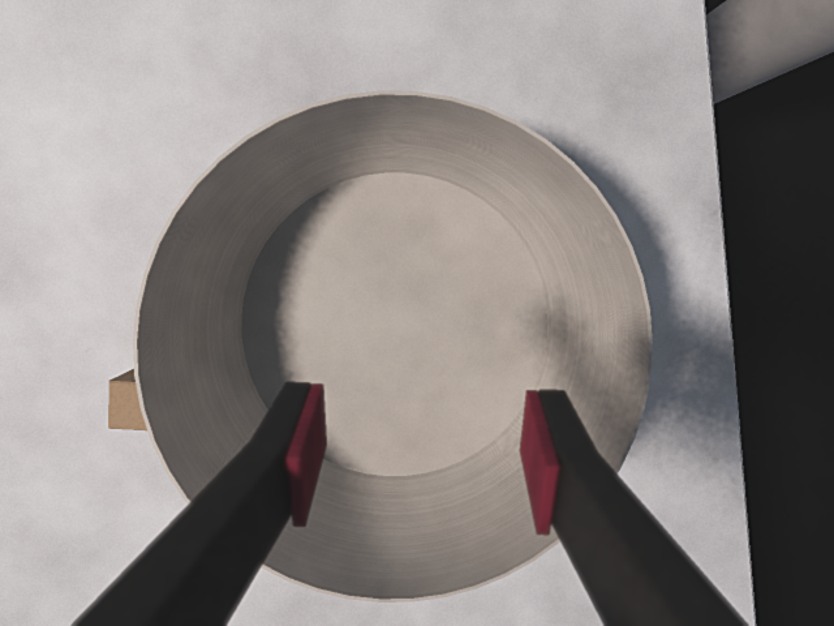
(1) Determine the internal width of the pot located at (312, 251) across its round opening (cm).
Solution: 18.5
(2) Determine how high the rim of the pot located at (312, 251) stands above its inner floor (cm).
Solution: 7.8
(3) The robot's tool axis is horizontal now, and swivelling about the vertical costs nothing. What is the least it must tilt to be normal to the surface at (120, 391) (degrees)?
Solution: 90
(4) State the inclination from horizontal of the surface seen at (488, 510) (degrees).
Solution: 77
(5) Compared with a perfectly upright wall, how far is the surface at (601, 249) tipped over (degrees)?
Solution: 7
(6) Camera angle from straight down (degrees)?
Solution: 7
